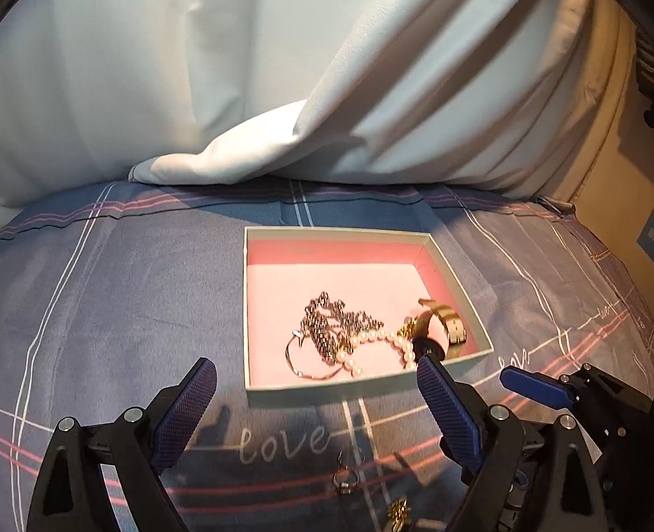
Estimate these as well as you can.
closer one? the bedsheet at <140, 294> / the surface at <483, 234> bedsheet at <140, 294>
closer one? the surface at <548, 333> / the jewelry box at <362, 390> jewelry box at <362, 390>
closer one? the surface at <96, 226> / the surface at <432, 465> surface at <432, 465>
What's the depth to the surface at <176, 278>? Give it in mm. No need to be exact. 242
